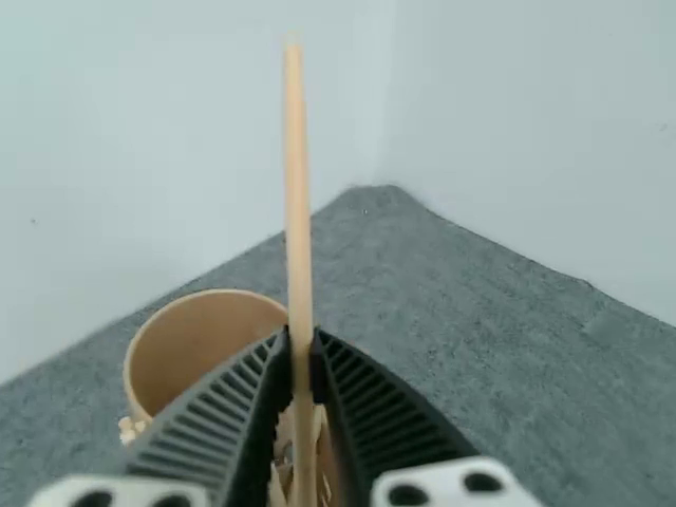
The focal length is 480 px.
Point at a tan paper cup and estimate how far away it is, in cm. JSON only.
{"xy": [203, 327], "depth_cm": 23.1}
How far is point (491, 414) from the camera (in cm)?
39.1
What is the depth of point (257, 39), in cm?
42.9
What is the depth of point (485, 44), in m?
0.477
